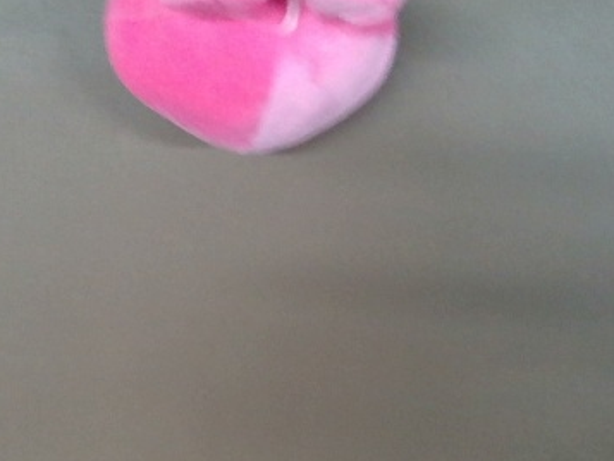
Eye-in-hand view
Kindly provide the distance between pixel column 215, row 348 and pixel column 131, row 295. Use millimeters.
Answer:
About 87 millimeters, straight-line.
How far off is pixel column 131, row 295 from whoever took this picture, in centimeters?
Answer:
I'd say 55.4 centimeters.
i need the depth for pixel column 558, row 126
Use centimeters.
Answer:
56.1 centimeters.
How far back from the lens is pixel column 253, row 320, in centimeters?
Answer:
The depth is 57.2 centimeters.
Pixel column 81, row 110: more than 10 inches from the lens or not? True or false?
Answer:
true
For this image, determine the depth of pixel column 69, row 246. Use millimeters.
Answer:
Roughly 539 millimeters from the viewpoint.
